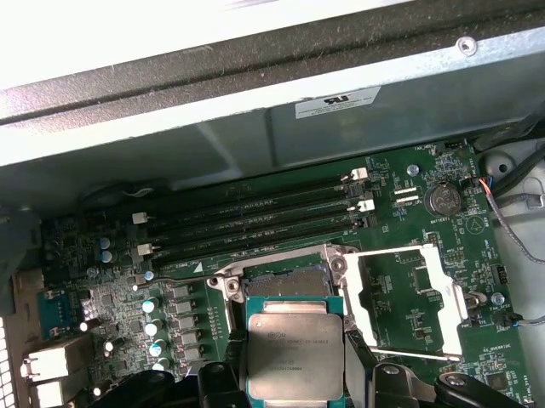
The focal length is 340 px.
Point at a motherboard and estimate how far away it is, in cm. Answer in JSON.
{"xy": [154, 274], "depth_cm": 22.8}
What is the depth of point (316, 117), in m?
0.135
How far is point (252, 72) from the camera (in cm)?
8.2
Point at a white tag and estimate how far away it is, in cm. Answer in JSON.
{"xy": [364, 97], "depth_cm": 12.2}
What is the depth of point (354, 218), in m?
0.223
